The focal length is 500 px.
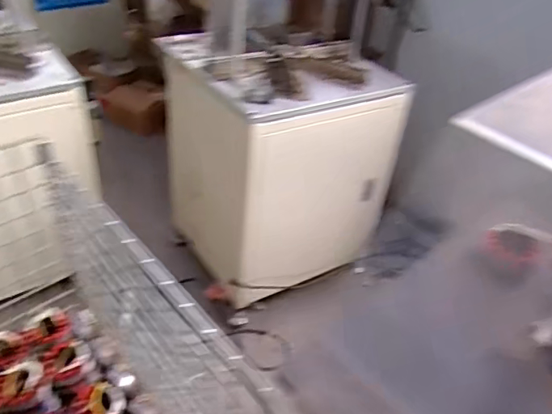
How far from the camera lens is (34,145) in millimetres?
870

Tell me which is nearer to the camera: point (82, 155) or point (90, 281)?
point (90, 281)

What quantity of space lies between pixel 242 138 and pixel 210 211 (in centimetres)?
37.4

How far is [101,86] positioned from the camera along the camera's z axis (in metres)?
2.424

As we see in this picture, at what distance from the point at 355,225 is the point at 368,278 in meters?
0.183

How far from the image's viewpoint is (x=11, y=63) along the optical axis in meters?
1.283

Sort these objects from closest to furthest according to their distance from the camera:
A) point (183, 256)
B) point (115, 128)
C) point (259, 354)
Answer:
1. point (259, 354)
2. point (183, 256)
3. point (115, 128)

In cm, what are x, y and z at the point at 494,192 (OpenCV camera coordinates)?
(59.9, -3.9, 138.0)

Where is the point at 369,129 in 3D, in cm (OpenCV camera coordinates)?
(26.7, -22.0, 143.1)

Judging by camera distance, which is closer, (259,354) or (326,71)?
(326,71)

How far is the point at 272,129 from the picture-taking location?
1225 millimetres

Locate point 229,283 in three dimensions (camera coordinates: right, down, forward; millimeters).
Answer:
(-142, 231, 1521)

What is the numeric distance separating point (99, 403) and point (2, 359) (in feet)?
0.736

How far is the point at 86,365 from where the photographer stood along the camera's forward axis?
1016mm

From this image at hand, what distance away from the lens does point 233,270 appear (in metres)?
1.488

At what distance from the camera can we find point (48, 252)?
1.015 metres

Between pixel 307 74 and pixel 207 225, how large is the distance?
22.05 inches

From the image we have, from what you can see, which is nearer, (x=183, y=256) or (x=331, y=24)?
(x=331, y=24)

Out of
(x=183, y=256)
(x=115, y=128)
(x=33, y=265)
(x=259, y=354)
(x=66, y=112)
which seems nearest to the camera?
(x=33, y=265)

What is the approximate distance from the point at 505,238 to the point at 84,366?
0.828 meters

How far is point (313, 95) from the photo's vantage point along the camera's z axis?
1.311m

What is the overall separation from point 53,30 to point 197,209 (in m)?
1.333

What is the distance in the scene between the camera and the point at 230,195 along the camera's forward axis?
53.31 inches
